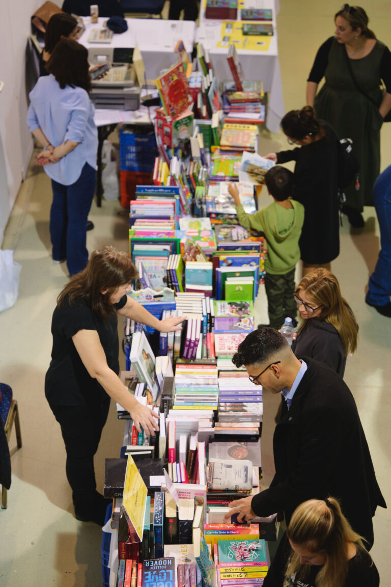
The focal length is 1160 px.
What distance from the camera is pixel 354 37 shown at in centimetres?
1048

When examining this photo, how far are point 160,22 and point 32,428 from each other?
7.45 m

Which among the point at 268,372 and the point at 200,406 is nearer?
the point at 268,372

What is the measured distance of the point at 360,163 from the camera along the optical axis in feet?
39.1

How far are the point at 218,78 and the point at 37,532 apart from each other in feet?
25.1

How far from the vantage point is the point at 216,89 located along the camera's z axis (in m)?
11.4

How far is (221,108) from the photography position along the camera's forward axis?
38.4 feet

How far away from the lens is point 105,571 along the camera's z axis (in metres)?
5.46

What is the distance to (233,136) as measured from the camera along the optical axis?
11.0 metres

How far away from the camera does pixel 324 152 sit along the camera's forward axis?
8.51m

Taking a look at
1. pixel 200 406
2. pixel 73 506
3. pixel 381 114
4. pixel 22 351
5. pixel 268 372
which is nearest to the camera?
pixel 268 372

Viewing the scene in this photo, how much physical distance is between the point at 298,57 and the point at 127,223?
7259 mm

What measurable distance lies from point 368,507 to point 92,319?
1.51 m

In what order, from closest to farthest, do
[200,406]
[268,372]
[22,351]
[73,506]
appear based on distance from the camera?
[268,372] → [200,406] → [73,506] → [22,351]

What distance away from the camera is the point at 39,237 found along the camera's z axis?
12062mm

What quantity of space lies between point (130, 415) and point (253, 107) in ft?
21.9

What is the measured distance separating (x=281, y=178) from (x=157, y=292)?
152cm

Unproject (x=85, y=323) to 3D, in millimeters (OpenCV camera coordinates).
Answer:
(-504, 136, 5289)

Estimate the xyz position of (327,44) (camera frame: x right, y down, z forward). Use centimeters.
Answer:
(127, -240, 1116)

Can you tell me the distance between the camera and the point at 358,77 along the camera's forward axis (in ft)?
36.1

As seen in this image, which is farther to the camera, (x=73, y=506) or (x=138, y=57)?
(x=138, y=57)

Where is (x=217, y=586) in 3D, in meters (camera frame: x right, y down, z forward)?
(0.09, 1.21, 4.79)

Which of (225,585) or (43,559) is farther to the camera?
(43,559)
